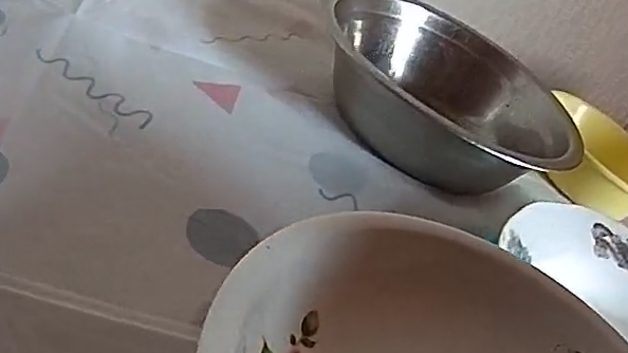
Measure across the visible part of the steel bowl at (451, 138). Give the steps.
Real size ≈ 13.0 cm
Edge pixels: (329, 27), (544, 170)
Apparent size = √((544 − 329)² + (170 − 27)²) = 258 px
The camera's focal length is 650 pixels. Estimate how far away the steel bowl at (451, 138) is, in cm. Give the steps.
Depth = focal length × real size ÷ apparent size = 650 × 13.0 ÷ 258 = 32.8 cm
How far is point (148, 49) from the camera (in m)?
0.335
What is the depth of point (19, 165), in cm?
24.0
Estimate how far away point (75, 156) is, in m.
0.256
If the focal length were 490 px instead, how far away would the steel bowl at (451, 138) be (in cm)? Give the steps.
Depth = focal length × real size ÷ apparent size = 490 × 13.0 ÷ 258 = 24.7 cm
